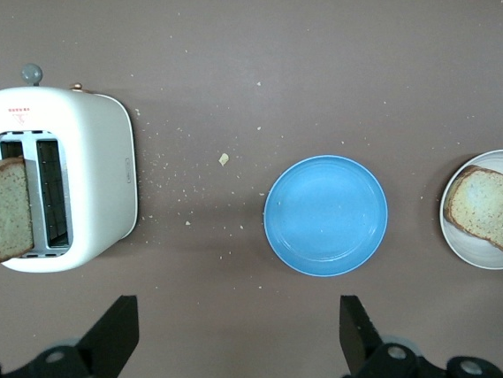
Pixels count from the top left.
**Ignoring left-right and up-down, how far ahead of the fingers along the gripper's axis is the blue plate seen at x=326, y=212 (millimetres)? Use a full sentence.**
The remaining forward travel before the fingers are even with the blue plate seen at x=326, y=212 is 398 millimetres.

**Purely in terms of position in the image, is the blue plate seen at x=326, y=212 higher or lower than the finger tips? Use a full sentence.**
In the image, the blue plate seen at x=326, y=212 appears higher than the finger tips.

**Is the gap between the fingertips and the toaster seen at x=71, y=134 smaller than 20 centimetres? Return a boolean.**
false

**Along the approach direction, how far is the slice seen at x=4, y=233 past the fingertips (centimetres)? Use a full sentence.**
Along the gripper's pointing direction, the slice seen at x=4, y=233 lies ahead of the fingertips by 19.5 centimetres.

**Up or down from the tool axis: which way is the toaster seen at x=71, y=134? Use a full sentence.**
In the gripper's own frame, the vertical direction toward the toaster seen at x=71, y=134 is up.

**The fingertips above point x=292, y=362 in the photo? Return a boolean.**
True.

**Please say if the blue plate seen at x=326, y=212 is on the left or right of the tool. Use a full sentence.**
To center on the blue plate seen at x=326, y=212, the arm must translate right.

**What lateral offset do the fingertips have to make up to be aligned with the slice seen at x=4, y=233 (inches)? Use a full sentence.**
The lateral offset of the slice seen at x=4, y=233 from the gripper fingertips is 10.3 inches left.

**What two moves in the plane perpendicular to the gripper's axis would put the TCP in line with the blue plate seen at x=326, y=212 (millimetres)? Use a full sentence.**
The alignment correction needed for the blue plate seen at x=326, y=212 in the gripper's frame is 116 millimetres right and 38 millimetres down.

